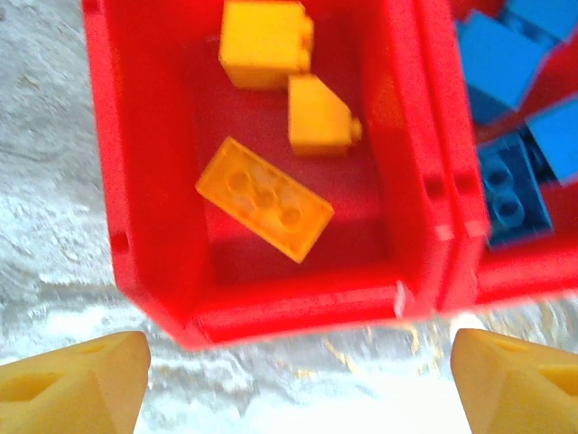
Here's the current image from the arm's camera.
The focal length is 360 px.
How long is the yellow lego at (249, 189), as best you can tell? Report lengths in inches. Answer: 2.6 inches
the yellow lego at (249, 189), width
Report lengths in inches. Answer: 1.3 inches
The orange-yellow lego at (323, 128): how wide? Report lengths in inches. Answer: 1.1 inches
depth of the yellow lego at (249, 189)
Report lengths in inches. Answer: 7.1 inches
